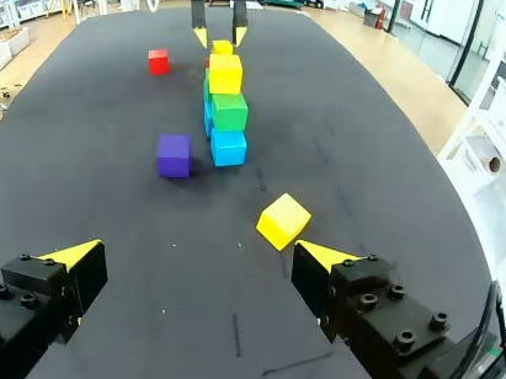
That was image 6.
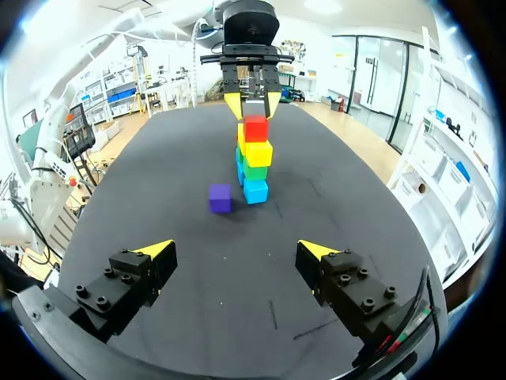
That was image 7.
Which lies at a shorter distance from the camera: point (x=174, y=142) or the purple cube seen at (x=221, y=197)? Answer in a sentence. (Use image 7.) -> Pretty sure it's the purple cube seen at (x=221, y=197).
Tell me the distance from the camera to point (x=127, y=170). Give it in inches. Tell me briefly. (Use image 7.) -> Maybe 12.8 inches.
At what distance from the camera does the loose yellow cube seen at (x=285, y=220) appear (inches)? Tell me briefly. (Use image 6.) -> About 8.1 inches from the camera.
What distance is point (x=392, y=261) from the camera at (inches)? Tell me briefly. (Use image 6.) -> Close to 9.0 inches.
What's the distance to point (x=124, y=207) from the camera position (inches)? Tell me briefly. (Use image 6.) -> Approximately 8.6 inches.
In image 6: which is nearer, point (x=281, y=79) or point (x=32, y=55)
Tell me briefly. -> point (x=281, y=79)
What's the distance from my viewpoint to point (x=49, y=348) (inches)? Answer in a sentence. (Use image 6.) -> The camera is 5.1 inches from point (x=49, y=348).
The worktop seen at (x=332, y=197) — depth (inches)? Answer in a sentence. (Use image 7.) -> It's roughly 10.5 inches from the lens.
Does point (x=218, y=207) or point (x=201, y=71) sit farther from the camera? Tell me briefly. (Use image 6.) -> Probably point (x=201, y=71).
